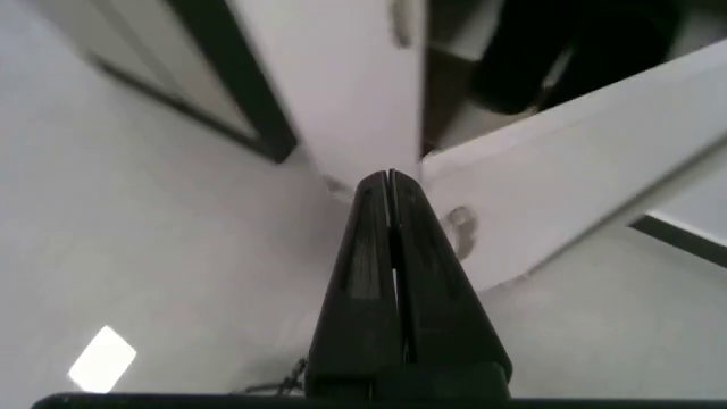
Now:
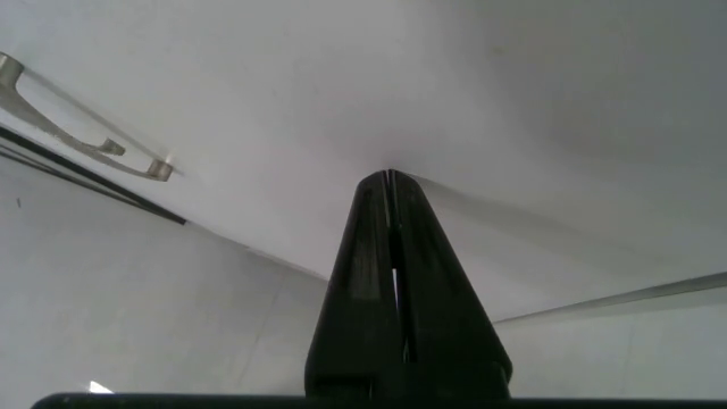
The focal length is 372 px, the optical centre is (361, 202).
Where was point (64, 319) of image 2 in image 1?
[167, 221]
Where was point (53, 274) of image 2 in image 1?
[161, 183]
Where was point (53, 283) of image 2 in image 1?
[160, 190]
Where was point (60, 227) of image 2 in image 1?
[170, 146]
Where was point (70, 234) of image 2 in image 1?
[179, 153]
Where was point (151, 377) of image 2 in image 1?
[238, 279]
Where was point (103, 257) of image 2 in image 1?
[206, 176]
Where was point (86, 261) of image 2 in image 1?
[191, 177]
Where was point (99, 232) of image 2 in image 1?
[204, 155]
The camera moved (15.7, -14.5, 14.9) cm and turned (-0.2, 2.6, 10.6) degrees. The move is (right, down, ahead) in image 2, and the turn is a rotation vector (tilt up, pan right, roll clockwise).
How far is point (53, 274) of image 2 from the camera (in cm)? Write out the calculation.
In image 1: (161, 183)
Lens distortion: small
Corrected for the turn = (161, 183) rotated by (0.2, -2.6, -10.6) degrees = (139, 221)
Shift in x = 139 - 53 = 86 px
Pixels from centre = 139 - 361 = -222 px
Depth = (focal length × move right - pixels from centre × move ahead) / shift = (372 × 15.7 - (-222) × 14.9) / 86 = (5840.4 - (-3307.8)) / 86 = 9148.2 / 86 = 106.4 cm
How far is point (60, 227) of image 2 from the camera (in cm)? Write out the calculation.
In image 1: (170, 146)
Lens distortion: small
Corrected for the turn = (170, 146) rotated by (0.2, -2.6, -10.6) degrees = (141, 182)
Shift in x = 141 - 60 = 81 px
Pixels from centre = 141 - 361 = -220 px
Depth = (focal length × move right - pixels from centre × move ahead) / shift = (372 × 15.7 - (-220) × 14.9) / 81 = (5840.4 - (-3278)) / 81 = 9118.4 / 81 = 112.6 cm
